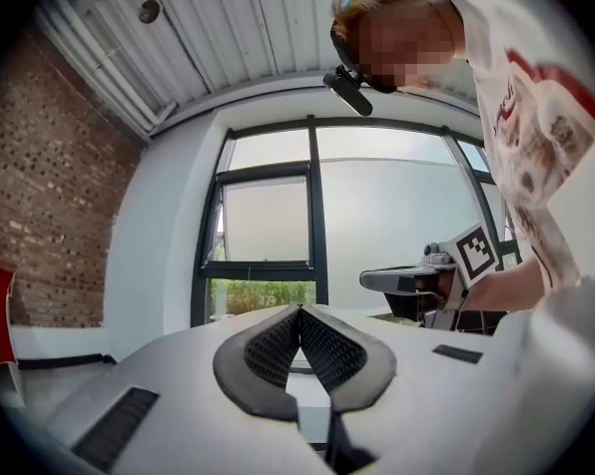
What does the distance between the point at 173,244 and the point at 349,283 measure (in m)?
1.19

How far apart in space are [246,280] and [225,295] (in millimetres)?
298

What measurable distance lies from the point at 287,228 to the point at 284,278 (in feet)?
1.27

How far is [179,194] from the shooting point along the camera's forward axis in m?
0.90

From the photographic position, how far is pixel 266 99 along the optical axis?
3.591ft

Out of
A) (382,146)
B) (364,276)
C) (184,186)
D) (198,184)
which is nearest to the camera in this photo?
(364,276)

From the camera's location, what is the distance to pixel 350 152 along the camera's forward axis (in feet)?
3.95

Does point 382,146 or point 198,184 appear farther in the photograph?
point 382,146

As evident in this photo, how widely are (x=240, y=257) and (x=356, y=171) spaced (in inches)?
46.96

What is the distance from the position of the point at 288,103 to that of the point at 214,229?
1384 mm

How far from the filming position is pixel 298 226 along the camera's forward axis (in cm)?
113.2

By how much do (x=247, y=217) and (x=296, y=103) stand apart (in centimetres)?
120.6

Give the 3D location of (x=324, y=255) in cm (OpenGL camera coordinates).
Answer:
(17.2, -11.6, -92.9)

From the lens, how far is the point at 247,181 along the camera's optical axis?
4.100ft

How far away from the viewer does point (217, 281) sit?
3.685 ft

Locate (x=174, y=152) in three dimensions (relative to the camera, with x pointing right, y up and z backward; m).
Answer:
(-1.194, 0.811, -1.078)

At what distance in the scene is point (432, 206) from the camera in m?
0.99

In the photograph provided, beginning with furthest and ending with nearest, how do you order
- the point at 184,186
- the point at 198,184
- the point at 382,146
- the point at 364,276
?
the point at 382,146 → the point at 198,184 → the point at 184,186 → the point at 364,276

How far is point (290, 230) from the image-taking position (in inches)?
44.57

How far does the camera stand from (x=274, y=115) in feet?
4.21

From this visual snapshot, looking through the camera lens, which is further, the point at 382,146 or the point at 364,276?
the point at 382,146

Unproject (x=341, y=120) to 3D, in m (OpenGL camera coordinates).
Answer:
(0.471, 1.234, -1.292)

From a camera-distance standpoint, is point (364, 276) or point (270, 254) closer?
point (364, 276)
